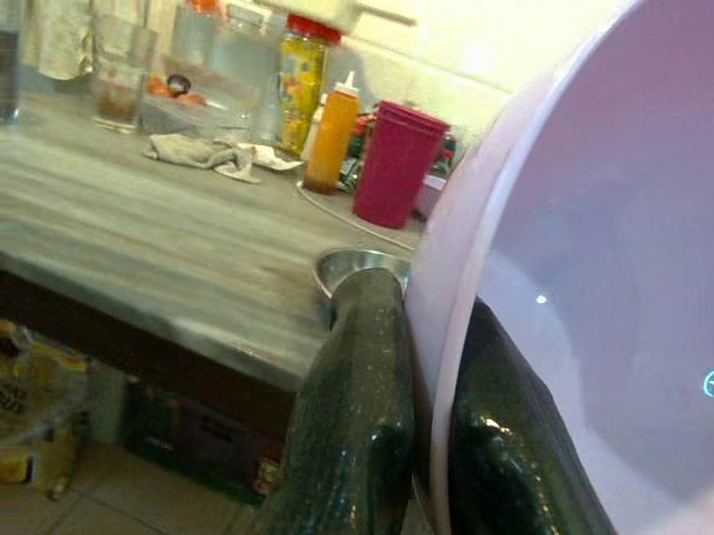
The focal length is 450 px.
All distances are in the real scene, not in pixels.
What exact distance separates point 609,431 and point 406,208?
53.5 centimetres

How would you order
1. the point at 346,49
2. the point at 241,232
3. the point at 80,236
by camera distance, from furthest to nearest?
1. the point at 346,49
2. the point at 241,232
3. the point at 80,236

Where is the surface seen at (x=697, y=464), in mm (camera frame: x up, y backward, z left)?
(-60, -134, -100)

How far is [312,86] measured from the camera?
844 millimetres

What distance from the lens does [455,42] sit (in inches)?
33.80

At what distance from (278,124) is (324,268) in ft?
1.916

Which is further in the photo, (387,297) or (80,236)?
(80,236)

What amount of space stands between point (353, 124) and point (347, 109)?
26 mm

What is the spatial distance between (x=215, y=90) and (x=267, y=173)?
26.3 cm

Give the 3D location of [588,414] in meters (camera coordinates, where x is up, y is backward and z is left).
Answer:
(-0.046, -0.135, -0.069)

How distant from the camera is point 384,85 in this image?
0.902m

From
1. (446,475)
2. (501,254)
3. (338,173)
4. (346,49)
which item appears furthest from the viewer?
(346,49)

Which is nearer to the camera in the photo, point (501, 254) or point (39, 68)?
point (501, 254)

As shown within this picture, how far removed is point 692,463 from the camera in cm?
13.4

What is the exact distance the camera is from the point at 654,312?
136mm

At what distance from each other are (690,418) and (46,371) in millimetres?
955

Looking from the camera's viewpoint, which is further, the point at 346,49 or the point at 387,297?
the point at 346,49

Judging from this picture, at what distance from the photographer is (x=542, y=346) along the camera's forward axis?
0.130 meters

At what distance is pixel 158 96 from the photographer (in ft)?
2.426

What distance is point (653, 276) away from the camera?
0.438 feet

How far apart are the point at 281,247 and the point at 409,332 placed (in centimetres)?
38.7

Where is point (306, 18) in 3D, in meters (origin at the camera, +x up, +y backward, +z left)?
(0.424, -0.788, 0.090)

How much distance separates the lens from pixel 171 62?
2.758ft
